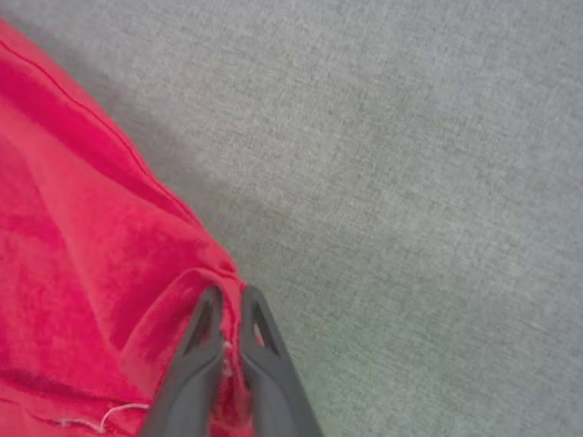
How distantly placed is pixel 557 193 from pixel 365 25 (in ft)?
0.345

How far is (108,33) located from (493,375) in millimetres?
219

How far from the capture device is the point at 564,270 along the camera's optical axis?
16.4cm

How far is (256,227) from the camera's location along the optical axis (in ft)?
0.517

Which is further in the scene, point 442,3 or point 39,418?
point 442,3

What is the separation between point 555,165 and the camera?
17.1cm

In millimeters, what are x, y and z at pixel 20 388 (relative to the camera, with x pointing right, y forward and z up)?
(-109, 134, -69)

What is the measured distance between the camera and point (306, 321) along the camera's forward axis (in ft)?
0.507

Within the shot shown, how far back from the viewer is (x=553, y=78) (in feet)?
0.584

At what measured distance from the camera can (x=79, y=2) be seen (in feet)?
0.554

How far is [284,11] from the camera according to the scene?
0.174 metres

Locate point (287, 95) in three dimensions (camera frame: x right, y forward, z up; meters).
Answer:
(-0.002, 0.167, 0.053)

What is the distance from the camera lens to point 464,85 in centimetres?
17.3

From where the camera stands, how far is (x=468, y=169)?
16.7 cm

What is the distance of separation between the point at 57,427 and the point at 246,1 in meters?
0.200

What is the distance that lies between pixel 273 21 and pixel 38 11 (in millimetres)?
116

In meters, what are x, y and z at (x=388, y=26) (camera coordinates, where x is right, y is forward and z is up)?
(0.042, 0.176, 0.084)

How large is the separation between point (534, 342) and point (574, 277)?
0.099 ft

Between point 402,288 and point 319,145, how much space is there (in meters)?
0.067
